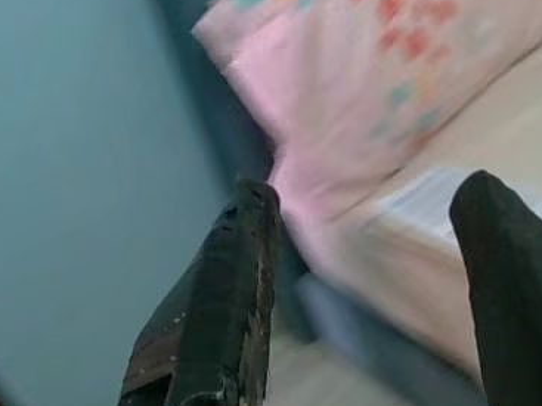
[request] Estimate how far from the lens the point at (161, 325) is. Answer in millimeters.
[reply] 75 millimeters
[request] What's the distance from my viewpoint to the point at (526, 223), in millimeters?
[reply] 85 millimeters
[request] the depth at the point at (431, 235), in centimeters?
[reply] 75.4 centimeters
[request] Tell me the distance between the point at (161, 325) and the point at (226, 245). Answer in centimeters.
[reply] 1.4 centimeters
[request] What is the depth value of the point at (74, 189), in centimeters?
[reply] 87.7 centimeters
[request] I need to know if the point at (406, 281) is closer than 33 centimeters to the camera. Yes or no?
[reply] no
